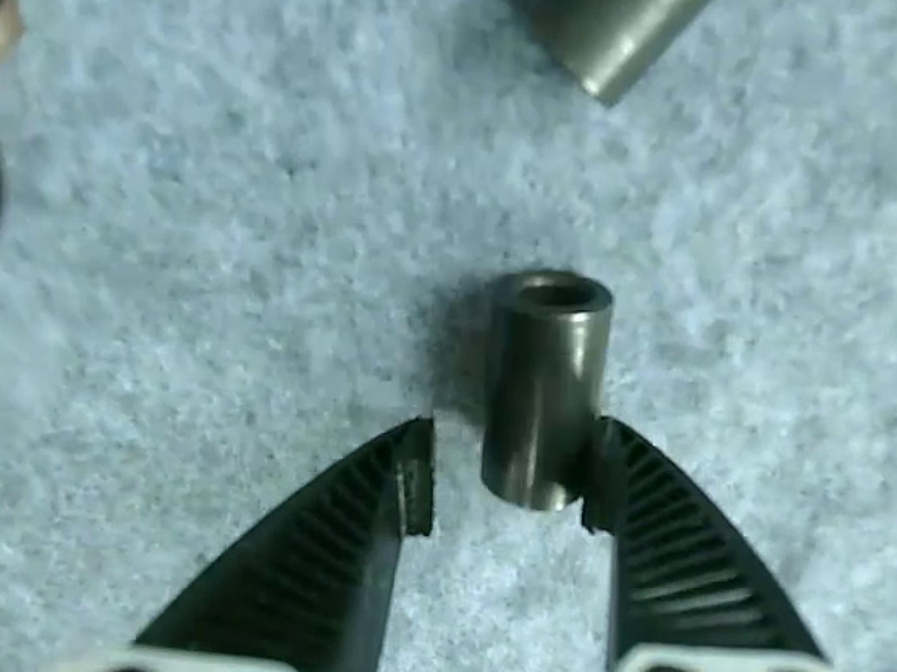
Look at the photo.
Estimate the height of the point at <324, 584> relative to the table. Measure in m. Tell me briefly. It's 0.044 m up.
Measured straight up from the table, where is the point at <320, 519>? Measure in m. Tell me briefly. Its height is 0.032 m.
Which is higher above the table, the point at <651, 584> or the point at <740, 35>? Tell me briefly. It's the point at <651, 584>.
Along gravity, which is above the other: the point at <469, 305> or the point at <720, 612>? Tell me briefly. It's the point at <720, 612>.
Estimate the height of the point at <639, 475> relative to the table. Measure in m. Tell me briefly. Its height is 0.020 m.
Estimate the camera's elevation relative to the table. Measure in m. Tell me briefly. The camera is at 0.107 m.
